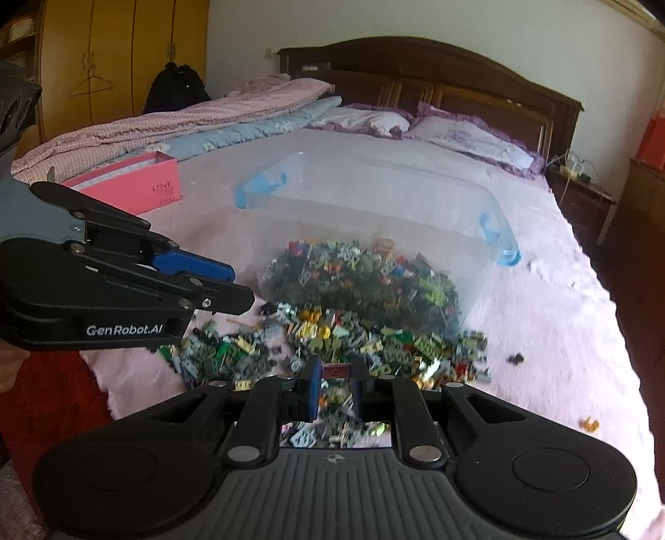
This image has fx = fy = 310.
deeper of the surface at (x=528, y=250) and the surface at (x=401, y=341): The surface at (x=528, y=250)
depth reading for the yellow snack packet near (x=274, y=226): No yellow snack packet visible
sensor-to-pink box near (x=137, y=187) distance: 51 cm
